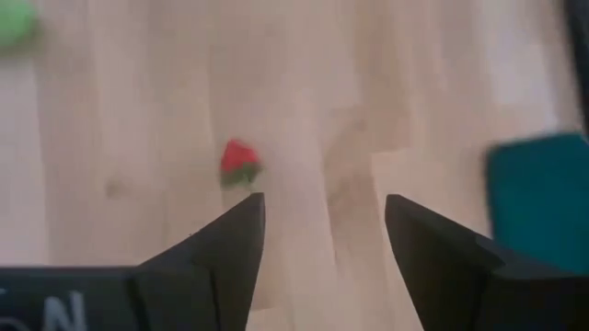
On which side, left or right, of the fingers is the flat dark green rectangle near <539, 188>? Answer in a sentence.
For alignment with the flat dark green rectangle near <539, 188>, the direction of travel is right.

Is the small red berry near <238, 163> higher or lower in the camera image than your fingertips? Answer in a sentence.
The small red berry near <238, 163> is higher in the camera image.

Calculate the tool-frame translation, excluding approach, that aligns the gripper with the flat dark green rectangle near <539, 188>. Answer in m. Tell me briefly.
Move 0.234 metres to the right and 0.070 metres down.

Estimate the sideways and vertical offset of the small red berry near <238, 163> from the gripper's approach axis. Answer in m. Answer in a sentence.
Move the gripper 0.061 metres to the left and 0.037 metres down.

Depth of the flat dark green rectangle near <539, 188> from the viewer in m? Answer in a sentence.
Along the camera's viewing axis, the flat dark green rectangle near <539, 188> is 0.297 metres out.

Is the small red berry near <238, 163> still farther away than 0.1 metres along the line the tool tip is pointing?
yes

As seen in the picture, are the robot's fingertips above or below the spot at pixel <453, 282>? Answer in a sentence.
The robot's fingertips appear above the spot at pixel <453, 282> in the picture.

